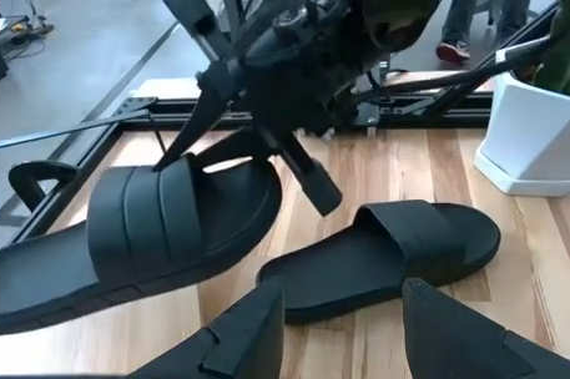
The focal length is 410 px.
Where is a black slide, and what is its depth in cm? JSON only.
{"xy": [412, 238], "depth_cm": 38.0}
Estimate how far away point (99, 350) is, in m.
0.393
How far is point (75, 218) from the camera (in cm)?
54.6
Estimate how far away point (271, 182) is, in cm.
28.5
